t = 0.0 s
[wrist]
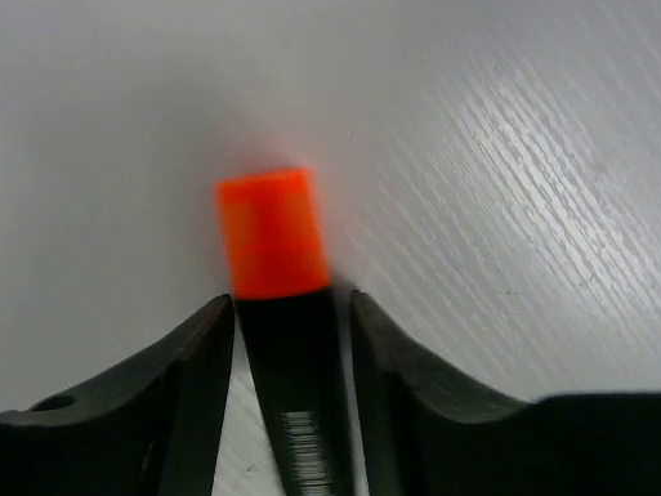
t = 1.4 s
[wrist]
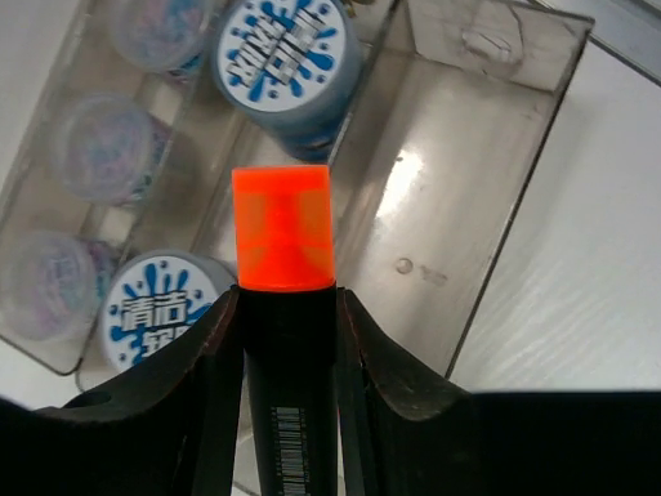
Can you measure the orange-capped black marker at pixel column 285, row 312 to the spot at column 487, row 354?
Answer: 6.1 inches
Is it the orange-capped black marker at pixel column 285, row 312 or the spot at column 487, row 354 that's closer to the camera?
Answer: The orange-capped black marker at pixel column 285, row 312
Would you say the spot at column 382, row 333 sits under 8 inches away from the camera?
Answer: Yes
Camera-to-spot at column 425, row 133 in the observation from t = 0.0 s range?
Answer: 5.4 inches
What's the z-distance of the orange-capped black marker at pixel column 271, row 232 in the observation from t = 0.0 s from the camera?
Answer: 5.2 inches
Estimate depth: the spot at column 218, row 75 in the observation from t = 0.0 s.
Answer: 5.3 inches
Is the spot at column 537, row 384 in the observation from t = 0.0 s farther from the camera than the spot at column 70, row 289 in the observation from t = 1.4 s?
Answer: No
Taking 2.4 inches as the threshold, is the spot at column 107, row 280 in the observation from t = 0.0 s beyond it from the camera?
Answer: Yes
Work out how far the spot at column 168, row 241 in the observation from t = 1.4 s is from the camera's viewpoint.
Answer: 10.8 inches
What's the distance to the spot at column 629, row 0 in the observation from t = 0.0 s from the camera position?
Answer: 5.1 inches
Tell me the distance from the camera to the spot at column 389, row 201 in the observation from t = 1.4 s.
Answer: 10.7 inches
